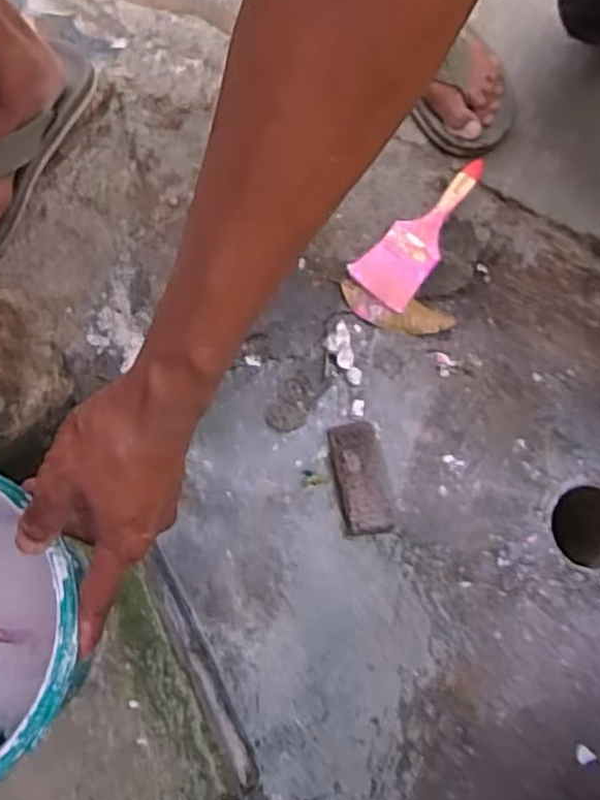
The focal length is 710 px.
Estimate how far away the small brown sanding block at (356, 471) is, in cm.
67.7
